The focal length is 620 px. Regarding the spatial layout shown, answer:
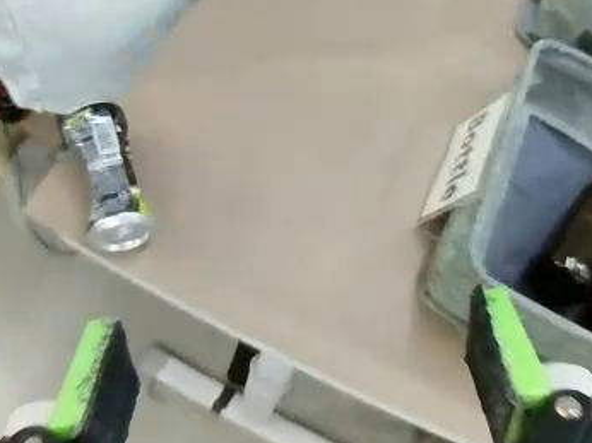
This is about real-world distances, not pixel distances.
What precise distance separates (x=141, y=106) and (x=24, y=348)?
0.93 meters

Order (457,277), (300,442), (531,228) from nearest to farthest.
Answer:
(457,277) < (531,228) < (300,442)

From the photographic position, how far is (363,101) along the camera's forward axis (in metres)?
0.56

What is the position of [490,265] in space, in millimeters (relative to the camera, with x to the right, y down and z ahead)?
(160, 39, 496)

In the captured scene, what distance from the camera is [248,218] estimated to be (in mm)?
493

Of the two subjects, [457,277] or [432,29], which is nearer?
[457,277]

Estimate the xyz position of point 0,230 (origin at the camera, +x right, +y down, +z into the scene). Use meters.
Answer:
(-0.696, 0.032, 1.358)

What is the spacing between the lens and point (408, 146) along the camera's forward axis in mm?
548

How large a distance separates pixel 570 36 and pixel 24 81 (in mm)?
580

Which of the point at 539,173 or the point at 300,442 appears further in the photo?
the point at 300,442

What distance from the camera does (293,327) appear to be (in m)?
0.46

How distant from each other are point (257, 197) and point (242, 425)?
0.87 metres

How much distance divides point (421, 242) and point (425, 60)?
203mm

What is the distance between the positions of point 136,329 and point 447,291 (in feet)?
3.27

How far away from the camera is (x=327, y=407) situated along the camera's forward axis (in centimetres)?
129.4

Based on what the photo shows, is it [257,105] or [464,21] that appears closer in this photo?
[257,105]

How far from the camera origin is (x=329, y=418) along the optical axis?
50.60 inches

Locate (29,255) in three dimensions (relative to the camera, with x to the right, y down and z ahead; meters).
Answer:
(-0.611, 0.089, 1.344)

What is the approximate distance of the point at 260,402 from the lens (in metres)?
1.04

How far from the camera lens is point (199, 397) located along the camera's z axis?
4.081 ft

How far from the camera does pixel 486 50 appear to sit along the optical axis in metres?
0.62

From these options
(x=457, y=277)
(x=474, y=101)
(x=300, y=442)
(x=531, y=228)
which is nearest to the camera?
(x=457, y=277)

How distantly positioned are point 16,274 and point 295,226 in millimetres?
1044
